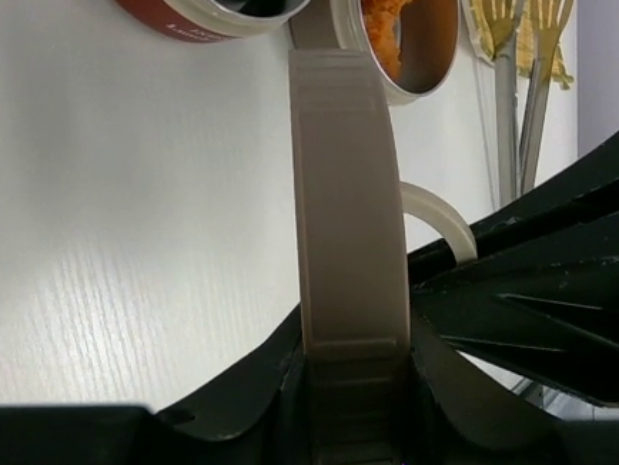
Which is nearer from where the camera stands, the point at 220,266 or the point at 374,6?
the point at 220,266

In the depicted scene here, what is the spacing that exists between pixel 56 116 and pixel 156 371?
0.130 m

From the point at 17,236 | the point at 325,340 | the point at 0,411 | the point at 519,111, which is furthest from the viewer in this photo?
the point at 519,111

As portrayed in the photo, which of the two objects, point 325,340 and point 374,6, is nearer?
point 325,340

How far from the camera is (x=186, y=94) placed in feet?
0.939

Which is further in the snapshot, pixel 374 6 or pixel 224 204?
pixel 374 6

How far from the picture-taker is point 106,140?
10.20 inches

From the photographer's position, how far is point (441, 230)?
14.0 cm

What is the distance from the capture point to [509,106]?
1.641 ft

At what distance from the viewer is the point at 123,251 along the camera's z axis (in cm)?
26.8

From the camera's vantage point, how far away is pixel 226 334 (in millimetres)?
315

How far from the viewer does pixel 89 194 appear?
255 millimetres

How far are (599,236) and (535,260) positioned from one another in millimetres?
16

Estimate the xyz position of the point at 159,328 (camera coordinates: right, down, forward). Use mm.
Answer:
(-75, 48, 285)

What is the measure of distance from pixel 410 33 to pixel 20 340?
30.5 centimetres

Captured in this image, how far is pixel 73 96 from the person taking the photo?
0.812 ft

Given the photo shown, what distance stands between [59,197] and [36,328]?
5.6 centimetres

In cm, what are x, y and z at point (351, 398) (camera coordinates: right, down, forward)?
(0.8, 3.2, 10.6)

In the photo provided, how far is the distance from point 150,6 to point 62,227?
0.334 ft

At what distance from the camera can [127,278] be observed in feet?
0.889

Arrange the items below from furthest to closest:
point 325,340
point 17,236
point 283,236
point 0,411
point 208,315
point 283,236 → point 208,315 → point 17,236 → point 325,340 → point 0,411

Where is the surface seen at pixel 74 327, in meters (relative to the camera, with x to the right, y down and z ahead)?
(-0.104, 0.042, 0.255)

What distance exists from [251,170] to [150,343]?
10.8 centimetres
